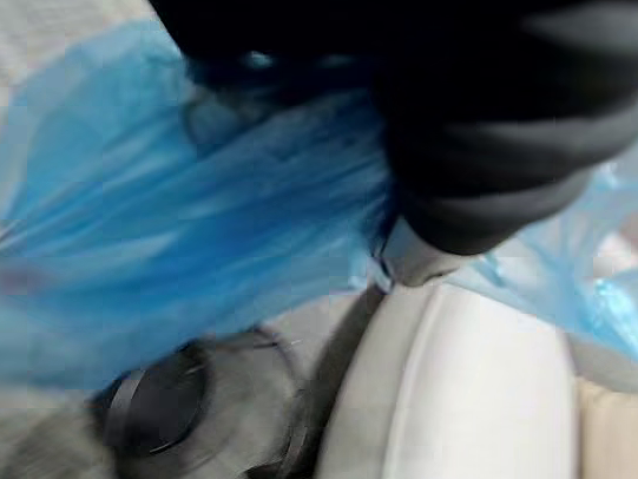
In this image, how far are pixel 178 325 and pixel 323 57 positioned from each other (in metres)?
0.078

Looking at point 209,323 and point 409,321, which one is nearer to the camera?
point 209,323

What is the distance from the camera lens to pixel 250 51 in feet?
0.233

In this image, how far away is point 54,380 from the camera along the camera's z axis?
0.117 m

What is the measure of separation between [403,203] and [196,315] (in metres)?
0.064

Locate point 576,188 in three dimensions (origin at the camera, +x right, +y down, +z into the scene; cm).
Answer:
(4.6, -0.9, 6.1)

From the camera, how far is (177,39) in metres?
0.074

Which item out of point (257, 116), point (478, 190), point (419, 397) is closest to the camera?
point (478, 190)

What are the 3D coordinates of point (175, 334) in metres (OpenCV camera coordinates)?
(-0.040, 0.027, 0.103)

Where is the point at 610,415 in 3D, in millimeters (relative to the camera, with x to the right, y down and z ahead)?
(574, 347, 656)

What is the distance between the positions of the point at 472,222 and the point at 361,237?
0.128 ft

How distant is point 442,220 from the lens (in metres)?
0.070

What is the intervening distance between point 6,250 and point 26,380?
2.23 inches

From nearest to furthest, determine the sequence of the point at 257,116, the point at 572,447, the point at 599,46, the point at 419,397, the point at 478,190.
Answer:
the point at 599,46
the point at 478,190
the point at 257,116
the point at 419,397
the point at 572,447

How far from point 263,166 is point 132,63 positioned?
0.166 ft

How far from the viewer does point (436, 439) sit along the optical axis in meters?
0.437

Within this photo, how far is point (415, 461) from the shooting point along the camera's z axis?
422mm

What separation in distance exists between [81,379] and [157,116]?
0.276ft

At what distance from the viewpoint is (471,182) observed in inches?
2.38

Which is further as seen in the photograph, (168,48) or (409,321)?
(409,321)

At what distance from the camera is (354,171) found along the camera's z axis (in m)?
0.087

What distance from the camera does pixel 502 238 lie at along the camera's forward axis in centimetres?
7.3

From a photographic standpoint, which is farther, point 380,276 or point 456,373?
point 456,373
